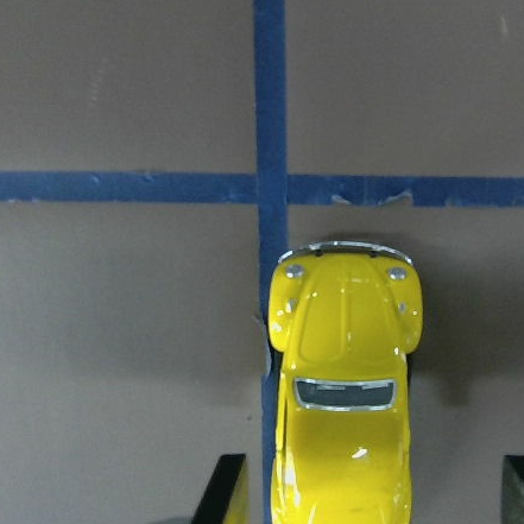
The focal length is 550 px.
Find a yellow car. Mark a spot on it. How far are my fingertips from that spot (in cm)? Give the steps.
Where the fingertips would meet: pixel (372, 479), depth ≈ 16.0 cm
Yellow car: pixel (346, 297), depth ≈ 16.4 cm
Ahead = object depth - fingertip depth = 16.4 - 16.0 = 0.4 cm
Right of the fingertips ≈ -0.8 cm
Down from the fingertips ≈ -5.3 cm
Straight-line distance = √(ahead² + right² + down²) = √(0.4² + (-0.8)² + (-5.3)²) = 5.4 cm
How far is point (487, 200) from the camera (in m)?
0.183
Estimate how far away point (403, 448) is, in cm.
16.2
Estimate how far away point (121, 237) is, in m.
0.185
